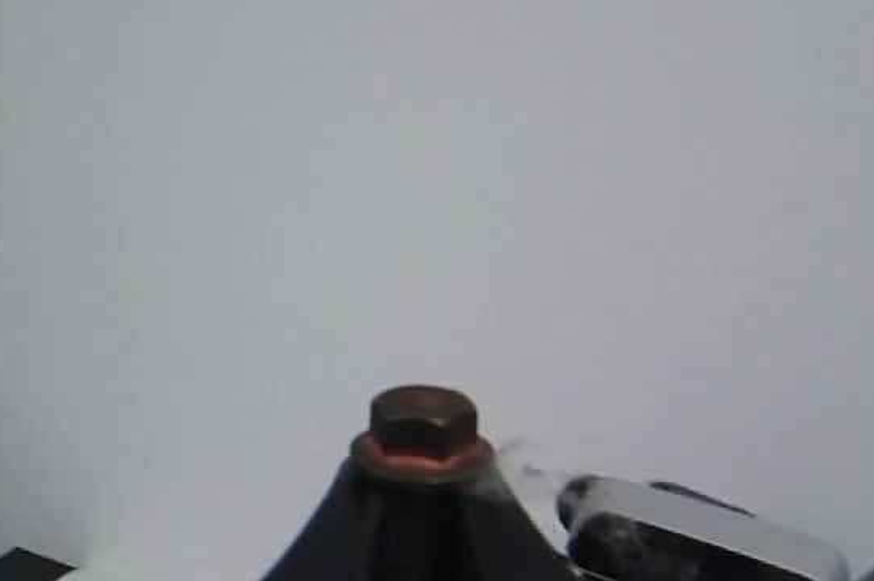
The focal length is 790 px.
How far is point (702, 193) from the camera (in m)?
0.547
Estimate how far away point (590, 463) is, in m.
0.622
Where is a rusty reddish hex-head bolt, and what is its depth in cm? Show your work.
Location: (425, 420)
Edge pixels: (365, 433), (476, 433)
Span in the image = 476 - 365 = 111 px
Actual span ≈ 1.5 cm
Distance = focal length · actual span / span in the image = 790 · 1.5 / 111 = 10.7 cm
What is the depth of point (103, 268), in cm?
68.5
